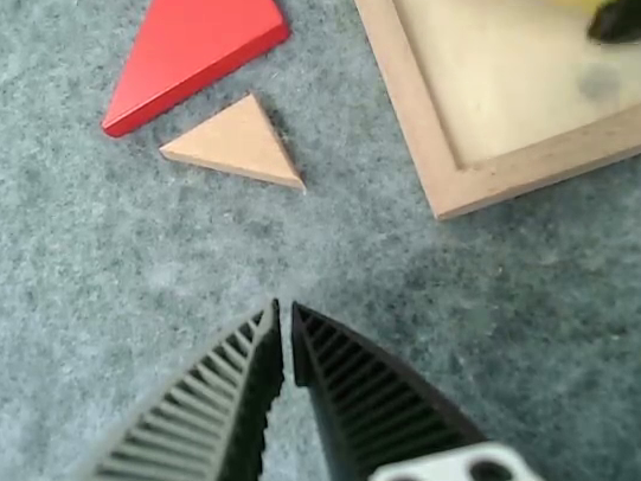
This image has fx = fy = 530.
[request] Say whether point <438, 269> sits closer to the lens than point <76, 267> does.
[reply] yes
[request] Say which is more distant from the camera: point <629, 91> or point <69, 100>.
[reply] Farther: point <69, 100>
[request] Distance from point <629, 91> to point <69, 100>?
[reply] It's about 18.0 centimeters.
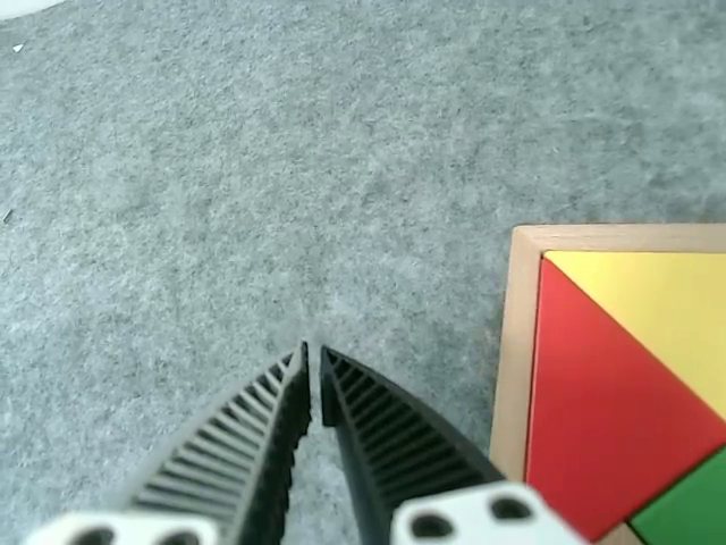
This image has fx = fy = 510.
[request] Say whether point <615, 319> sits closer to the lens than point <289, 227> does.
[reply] yes
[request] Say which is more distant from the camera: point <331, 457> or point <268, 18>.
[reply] Farther: point <268, 18>
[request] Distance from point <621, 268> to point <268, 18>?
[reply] It's about 20.1 centimeters.
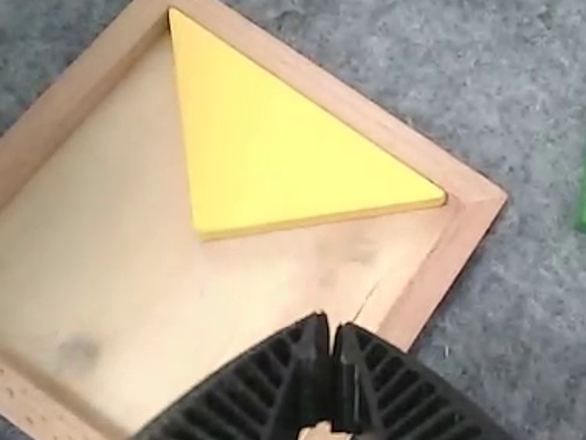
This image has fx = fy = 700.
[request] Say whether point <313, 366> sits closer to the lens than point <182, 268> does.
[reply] yes
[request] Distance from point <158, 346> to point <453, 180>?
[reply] It's about 9.1 centimeters.
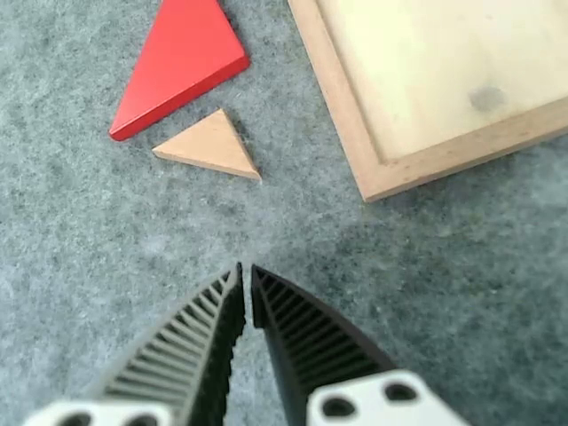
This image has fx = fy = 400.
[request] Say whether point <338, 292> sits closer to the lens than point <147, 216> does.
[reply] yes
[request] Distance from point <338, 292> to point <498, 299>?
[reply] It's about 5.2 centimeters.
